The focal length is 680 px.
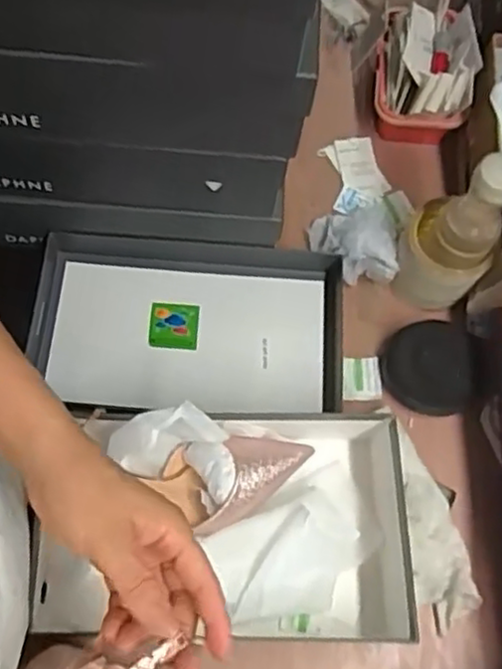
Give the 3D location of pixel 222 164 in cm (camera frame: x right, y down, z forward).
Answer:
(-2.5, -14.3, 57.4)

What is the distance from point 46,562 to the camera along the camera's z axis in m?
0.575

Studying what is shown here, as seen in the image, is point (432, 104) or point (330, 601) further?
point (432, 104)

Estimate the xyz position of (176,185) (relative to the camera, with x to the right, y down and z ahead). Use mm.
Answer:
(-68, -134, 608)

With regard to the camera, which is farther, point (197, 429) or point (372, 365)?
point (372, 365)

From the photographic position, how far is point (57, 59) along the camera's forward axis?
47.0cm

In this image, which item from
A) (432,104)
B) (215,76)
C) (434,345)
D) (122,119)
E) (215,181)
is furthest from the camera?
(432,104)

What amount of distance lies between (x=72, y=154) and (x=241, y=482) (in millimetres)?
313

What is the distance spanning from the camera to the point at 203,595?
38.3cm

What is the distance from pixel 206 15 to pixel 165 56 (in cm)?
4.8

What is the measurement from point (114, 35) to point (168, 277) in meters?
0.303

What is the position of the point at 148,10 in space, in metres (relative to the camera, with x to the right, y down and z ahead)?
(-0.065, -0.205, 0.427)

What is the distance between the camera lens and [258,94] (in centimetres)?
48.8

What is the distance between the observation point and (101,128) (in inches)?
21.13

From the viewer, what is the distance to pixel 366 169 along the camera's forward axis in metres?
0.787

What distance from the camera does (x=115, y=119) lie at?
0.527 meters

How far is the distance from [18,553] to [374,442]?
1.120 ft

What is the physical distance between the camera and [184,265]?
725mm

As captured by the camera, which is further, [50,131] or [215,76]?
[50,131]

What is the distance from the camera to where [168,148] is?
1.827 feet

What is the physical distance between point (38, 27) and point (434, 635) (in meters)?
0.576

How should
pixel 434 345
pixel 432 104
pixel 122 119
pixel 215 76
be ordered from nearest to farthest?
1. pixel 215 76
2. pixel 122 119
3. pixel 434 345
4. pixel 432 104

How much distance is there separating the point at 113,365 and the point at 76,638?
264mm
